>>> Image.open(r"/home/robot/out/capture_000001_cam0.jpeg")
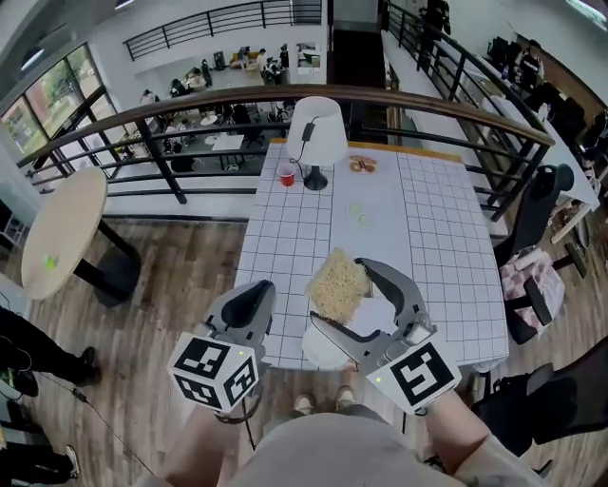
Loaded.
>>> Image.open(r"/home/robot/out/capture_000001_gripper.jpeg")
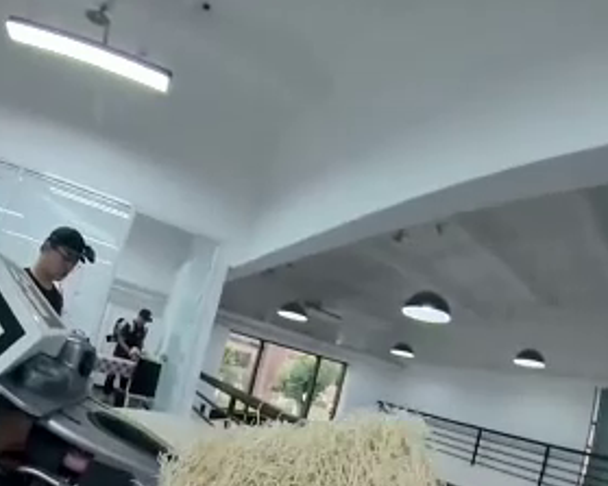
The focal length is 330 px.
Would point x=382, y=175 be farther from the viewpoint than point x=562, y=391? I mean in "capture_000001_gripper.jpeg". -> no
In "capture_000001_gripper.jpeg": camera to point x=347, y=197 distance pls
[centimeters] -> 209
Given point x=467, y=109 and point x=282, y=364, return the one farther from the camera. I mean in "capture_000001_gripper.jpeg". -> point x=282, y=364
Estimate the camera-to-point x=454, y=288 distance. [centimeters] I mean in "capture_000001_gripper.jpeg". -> 444
